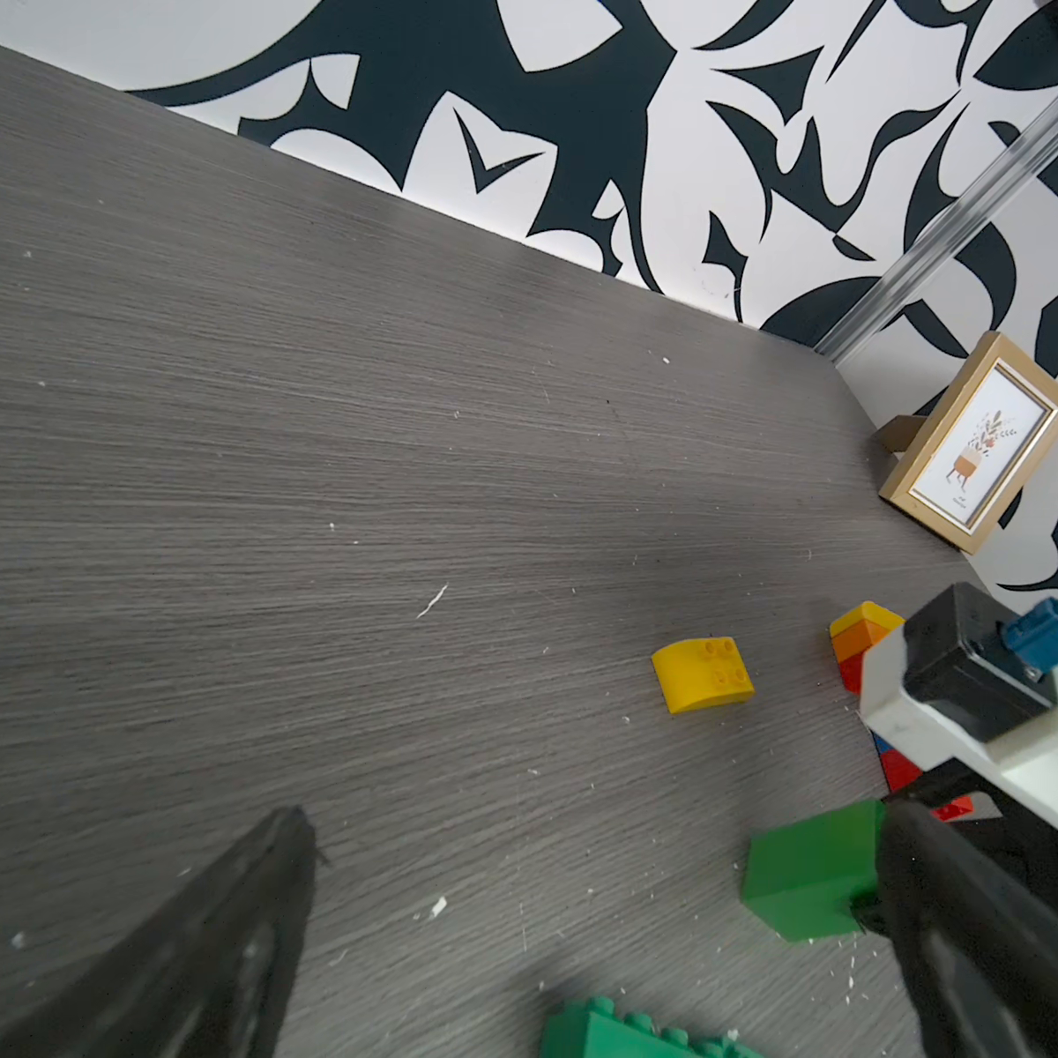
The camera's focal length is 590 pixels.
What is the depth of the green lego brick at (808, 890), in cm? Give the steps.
Physical size ~ 5.3 cm
Edges: (803, 939), (816, 817)
Apparent size = sqrt((816 - 803)**2 + (939 - 817)**2) = 123 px
Distance from the camera = focal length * physical size / apparent size = 590 * 5.3 / 123 = 25.4 cm
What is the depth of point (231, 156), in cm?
39.4
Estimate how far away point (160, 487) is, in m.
0.244
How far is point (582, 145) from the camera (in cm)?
54.7
